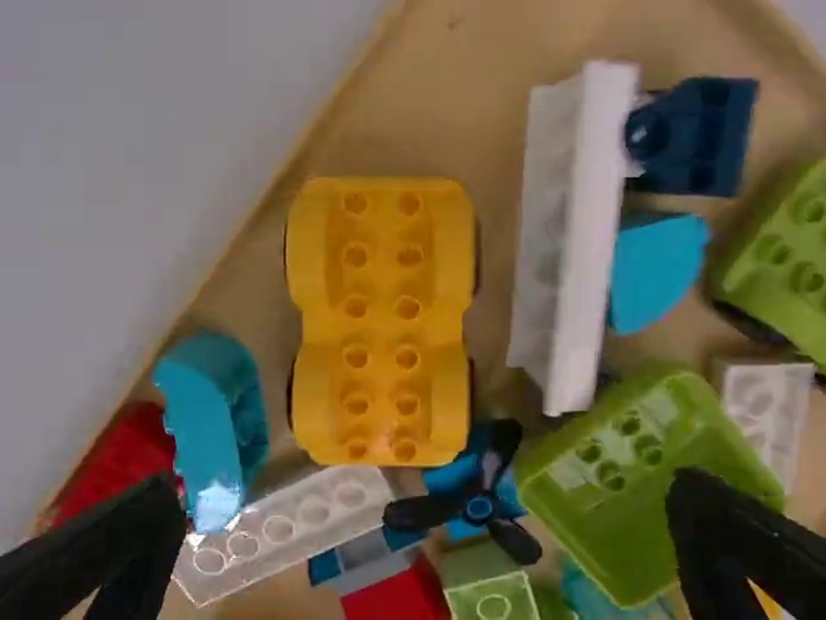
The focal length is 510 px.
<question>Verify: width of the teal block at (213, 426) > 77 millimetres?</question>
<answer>No</answer>
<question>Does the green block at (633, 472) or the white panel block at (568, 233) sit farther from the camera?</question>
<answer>The green block</answer>
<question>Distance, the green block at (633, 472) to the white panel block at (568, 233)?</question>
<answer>Roughly 96 millimetres</answer>
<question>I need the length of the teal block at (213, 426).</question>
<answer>Roughly 63 millimetres</answer>
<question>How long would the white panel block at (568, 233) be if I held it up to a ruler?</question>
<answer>Roughly 99 millimetres</answer>
